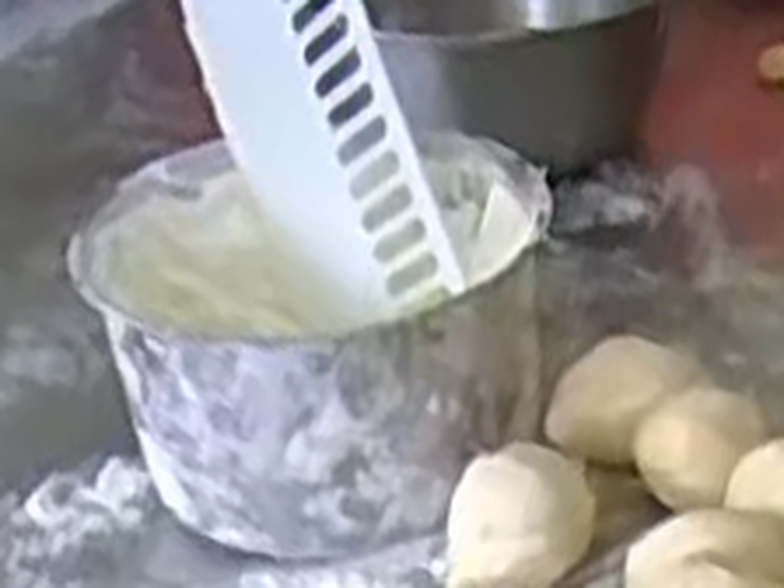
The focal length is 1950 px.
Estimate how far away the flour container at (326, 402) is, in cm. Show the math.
Edges: (68, 275), (536, 275)
Real size ≈ 15.8 cm
Apparent size = 536 - 68 = 468 px
Distance = focal length × real size / apparent size = 1950 × 15.8 / 468 = 65.8 cm
